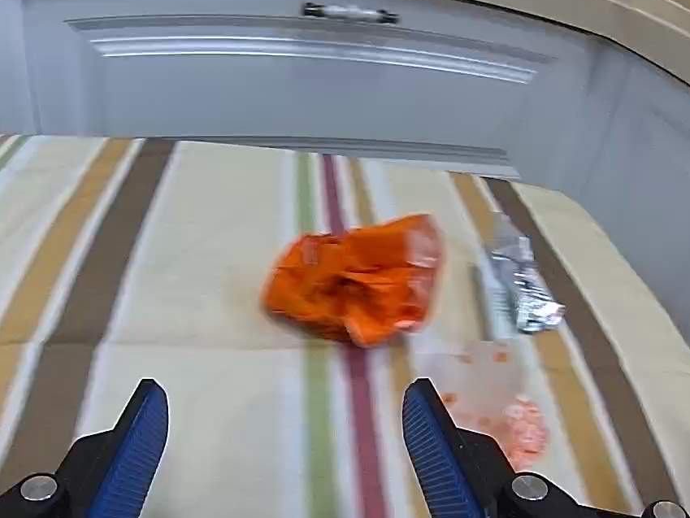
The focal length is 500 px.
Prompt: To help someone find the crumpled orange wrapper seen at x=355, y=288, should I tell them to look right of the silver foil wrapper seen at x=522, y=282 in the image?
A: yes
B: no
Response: B

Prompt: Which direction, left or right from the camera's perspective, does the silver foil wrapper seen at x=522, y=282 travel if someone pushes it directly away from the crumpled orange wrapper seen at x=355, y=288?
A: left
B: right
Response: B

